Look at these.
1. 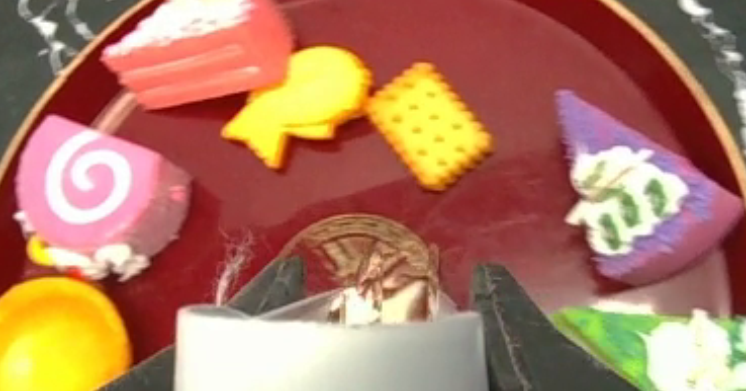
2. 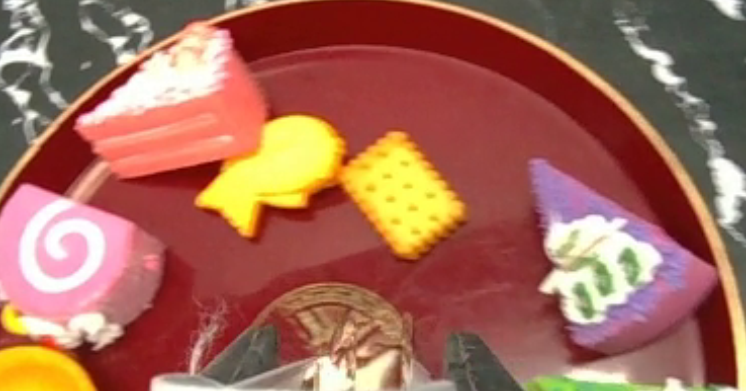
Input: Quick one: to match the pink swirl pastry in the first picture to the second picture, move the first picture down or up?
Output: Down
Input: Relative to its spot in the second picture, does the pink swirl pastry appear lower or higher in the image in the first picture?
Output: Higher
